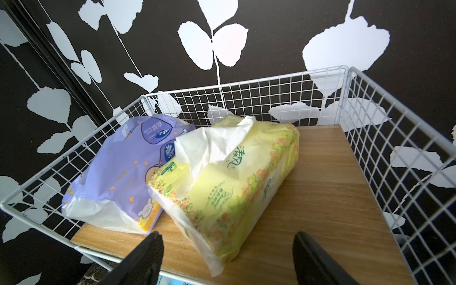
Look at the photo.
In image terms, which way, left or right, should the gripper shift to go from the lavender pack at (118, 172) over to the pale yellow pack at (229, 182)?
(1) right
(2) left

(1) right

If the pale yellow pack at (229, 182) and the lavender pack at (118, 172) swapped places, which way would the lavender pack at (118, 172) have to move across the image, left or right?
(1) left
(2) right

(2) right

